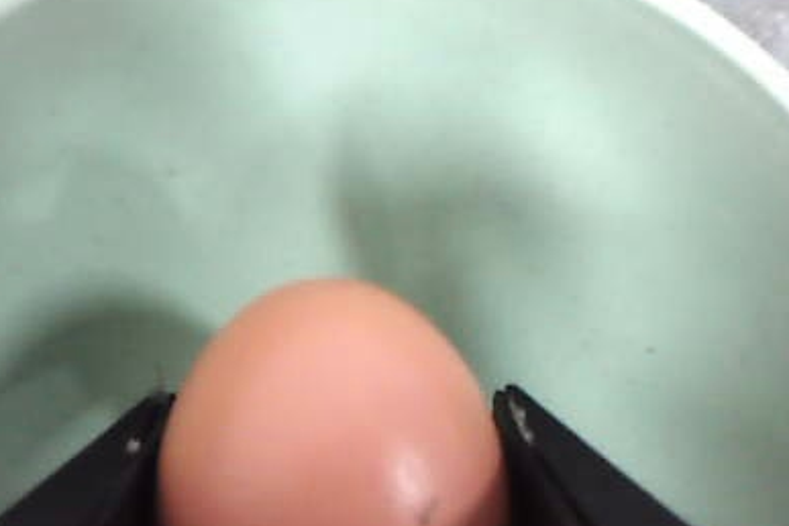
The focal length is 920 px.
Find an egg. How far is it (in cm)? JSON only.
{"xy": [331, 484], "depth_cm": 9.7}
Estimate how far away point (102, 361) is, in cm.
13.7
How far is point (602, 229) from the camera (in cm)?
12.7
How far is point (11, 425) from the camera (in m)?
0.129
